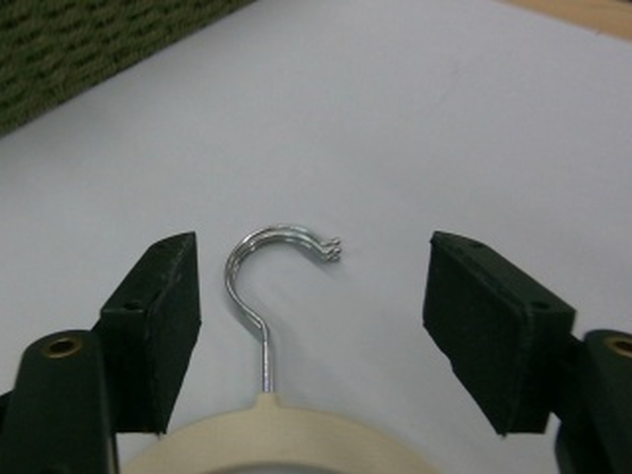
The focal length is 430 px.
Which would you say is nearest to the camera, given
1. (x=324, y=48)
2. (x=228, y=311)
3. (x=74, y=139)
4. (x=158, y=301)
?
(x=158, y=301)

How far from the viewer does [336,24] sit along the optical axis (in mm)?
327

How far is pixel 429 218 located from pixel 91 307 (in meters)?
0.168

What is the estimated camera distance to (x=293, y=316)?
0.189 meters

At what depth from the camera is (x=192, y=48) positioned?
0.312 metres

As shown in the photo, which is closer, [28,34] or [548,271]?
[548,271]

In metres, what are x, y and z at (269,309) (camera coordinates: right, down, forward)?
(-0.021, 0.032, 0.191)

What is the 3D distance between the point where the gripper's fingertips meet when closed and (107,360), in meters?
0.057

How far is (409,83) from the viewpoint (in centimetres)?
28.3

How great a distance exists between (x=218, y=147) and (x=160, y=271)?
18.3 cm

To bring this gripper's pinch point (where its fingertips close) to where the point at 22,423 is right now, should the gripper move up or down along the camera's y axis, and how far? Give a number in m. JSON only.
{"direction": "down", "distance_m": 0.017}

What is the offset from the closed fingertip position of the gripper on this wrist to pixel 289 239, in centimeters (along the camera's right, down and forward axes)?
(-1.2, -0.5, 10.0)

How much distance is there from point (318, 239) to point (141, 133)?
137mm

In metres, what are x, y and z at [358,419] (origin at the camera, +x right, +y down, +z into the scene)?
(0.016, 0.069, 0.164)

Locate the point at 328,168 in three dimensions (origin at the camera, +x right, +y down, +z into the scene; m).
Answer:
(0.007, -0.038, 0.241)

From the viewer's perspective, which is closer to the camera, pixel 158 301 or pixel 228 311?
pixel 158 301

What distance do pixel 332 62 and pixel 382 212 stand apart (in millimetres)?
135

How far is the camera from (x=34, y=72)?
25.0cm

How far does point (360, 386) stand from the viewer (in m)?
0.172

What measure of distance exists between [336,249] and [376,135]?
85 millimetres

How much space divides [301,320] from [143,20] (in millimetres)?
240

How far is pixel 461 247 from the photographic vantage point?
0.312ft

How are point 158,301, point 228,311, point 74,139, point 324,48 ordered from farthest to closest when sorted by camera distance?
point 324,48, point 74,139, point 228,311, point 158,301

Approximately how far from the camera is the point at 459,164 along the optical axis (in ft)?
0.791

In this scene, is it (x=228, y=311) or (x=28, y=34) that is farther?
(x=28, y=34)

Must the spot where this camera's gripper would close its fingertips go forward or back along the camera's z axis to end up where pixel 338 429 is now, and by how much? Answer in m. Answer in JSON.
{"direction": "forward", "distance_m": 0.046}

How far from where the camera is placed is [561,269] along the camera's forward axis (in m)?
0.203
